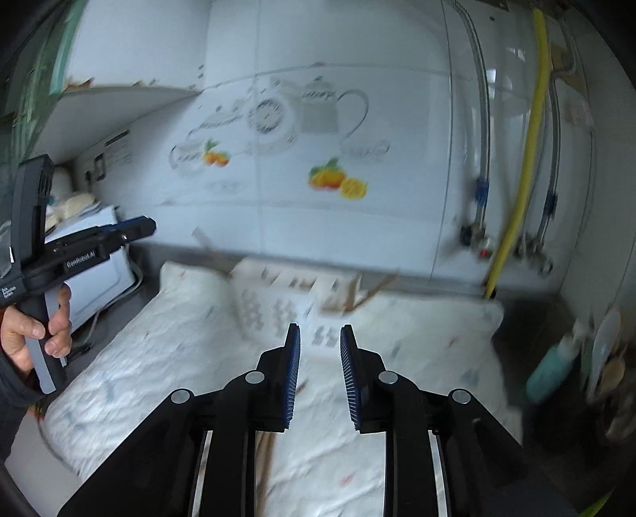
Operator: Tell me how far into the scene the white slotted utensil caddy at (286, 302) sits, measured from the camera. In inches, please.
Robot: 13.5
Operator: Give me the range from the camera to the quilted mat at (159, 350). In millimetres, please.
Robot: 384
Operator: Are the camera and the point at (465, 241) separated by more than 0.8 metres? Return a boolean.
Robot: false
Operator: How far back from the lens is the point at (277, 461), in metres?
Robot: 0.235
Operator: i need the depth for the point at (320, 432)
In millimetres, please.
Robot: 275
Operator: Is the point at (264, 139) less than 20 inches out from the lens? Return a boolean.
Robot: true
